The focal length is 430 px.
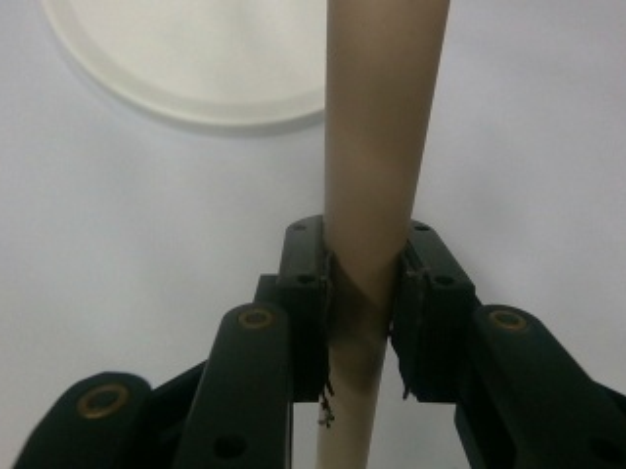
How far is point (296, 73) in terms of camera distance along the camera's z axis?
0.215 metres

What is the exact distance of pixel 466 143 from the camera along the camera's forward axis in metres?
0.224

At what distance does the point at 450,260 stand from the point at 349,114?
3.7 centimetres

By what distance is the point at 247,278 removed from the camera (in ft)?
0.656

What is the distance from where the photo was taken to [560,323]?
20.7cm

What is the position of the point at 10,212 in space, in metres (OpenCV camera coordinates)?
(-0.142, -0.011, 0.198)

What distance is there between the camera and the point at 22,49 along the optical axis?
217mm

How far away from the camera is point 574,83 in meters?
0.238

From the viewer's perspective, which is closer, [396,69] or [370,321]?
[396,69]

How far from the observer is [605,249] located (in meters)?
0.217

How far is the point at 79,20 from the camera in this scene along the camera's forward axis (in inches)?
8.35

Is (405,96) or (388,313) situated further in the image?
(388,313)

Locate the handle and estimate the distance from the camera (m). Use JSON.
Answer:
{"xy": [384, 118], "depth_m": 0.068}

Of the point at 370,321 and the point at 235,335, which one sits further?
the point at 370,321

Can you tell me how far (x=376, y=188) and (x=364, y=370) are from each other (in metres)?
0.049

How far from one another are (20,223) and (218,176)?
0.308 feet

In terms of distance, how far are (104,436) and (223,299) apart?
0.146 m

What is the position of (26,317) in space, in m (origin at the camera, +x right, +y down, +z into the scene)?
(-0.128, 0.037, 0.188)
